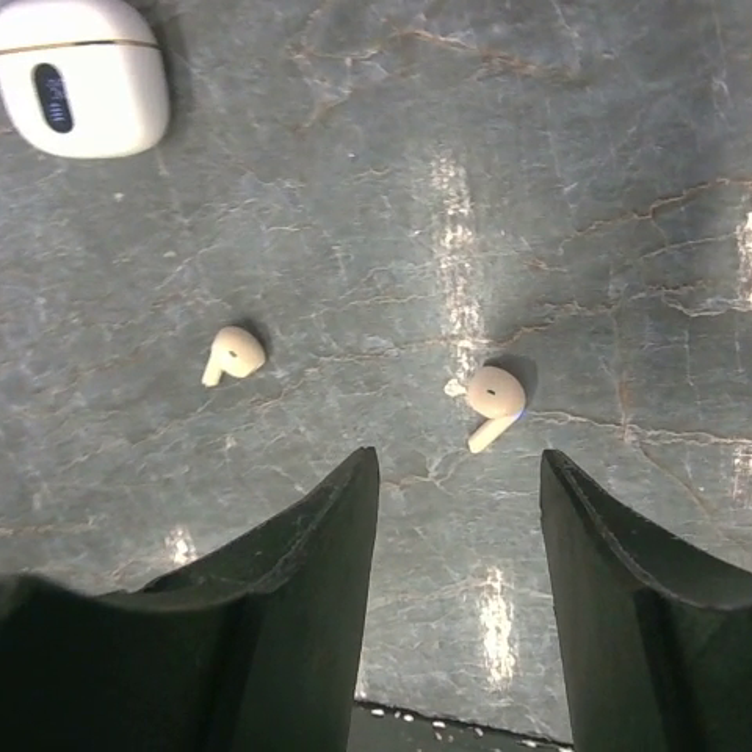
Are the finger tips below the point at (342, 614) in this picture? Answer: no
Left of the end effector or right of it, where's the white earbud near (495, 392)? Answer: right
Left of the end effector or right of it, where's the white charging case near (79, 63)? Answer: left
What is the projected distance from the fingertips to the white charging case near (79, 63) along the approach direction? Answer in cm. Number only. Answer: 10.0
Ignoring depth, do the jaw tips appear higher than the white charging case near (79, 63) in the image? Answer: no
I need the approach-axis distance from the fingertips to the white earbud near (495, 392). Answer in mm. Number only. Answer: 34
